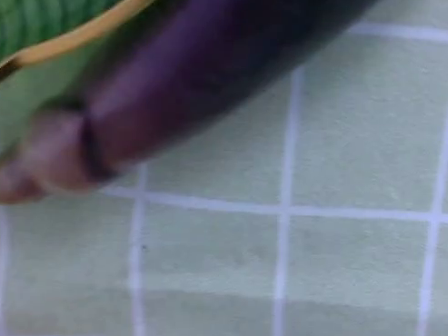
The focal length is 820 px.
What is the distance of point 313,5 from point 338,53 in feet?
0.135

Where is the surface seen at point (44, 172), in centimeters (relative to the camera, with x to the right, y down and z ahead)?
(-4.4, 0.1, 20.8)

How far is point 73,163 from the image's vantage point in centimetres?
20.3

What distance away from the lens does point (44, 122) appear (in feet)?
0.672

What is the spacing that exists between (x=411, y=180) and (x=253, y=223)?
46 mm

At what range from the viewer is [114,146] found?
197mm

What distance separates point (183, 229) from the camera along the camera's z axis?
0.232 m

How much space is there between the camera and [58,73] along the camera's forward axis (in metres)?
0.223

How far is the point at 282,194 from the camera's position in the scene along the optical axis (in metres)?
0.225

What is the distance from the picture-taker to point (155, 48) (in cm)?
18.3

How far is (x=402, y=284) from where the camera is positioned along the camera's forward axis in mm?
224

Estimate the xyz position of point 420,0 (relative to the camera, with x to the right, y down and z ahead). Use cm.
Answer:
(4.9, -4.2, 20.5)

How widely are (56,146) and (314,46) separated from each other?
0.221ft

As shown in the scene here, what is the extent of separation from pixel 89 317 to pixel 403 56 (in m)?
0.117

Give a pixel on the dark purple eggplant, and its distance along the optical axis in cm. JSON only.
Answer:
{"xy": [255, 1], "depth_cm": 17.3}
